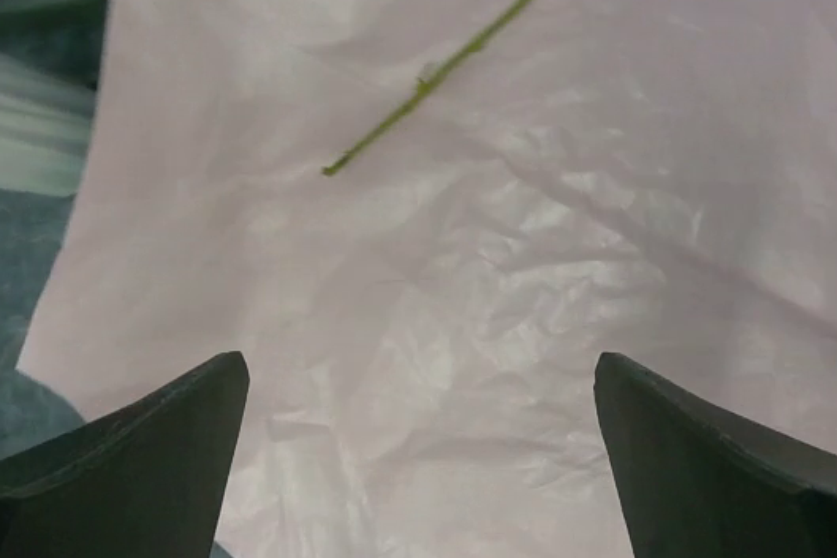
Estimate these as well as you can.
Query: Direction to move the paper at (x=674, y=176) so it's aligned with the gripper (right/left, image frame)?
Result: left
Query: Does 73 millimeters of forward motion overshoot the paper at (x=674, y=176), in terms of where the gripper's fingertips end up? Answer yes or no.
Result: no
